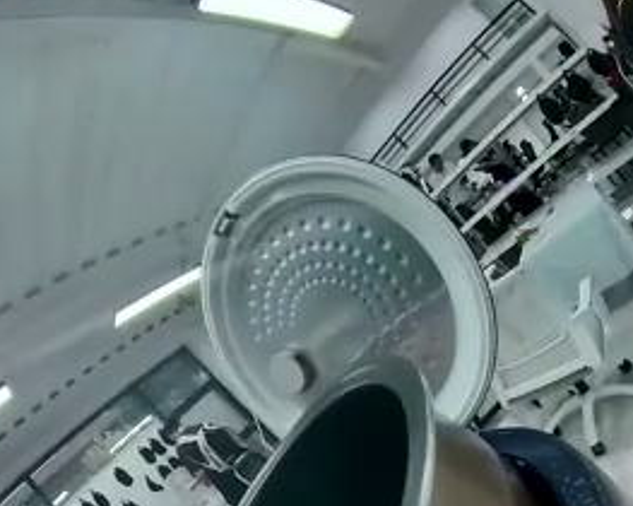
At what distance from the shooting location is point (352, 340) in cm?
29.5

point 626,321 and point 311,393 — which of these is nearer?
point 311,393

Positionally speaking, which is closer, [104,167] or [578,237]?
[578,237]

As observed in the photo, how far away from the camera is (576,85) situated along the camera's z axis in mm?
2216

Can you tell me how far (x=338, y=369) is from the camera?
308 millimetres

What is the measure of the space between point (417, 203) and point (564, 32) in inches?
134.97

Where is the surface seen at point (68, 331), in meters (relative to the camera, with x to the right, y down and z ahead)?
(-2.222, 0.570, 3.026)

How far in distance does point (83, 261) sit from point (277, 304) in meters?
3.01

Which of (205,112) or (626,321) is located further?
(205,112)

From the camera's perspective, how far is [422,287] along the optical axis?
0.841 ft

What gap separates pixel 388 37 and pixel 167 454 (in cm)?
496.6

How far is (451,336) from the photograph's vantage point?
0.25 metres

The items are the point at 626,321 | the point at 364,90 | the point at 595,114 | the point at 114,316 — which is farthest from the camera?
the point at 364,90

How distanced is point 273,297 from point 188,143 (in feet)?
9.06

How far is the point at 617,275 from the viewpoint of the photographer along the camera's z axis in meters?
1.63

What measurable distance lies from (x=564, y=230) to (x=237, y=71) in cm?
232.0

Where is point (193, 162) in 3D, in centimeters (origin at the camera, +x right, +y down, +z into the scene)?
(-97.5, -73.0, 300.8)

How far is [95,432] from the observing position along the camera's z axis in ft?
12.07

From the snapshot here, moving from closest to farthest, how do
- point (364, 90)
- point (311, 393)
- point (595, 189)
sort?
point (311, 393) → point (595, 189) → point (364, 90)

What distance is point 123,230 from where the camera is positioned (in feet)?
9.64

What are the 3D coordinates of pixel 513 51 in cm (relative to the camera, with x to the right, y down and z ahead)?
(151.0, -175.8, 269.5)

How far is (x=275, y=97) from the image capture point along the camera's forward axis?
3.09 meters

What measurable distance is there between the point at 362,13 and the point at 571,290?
262.9 cm
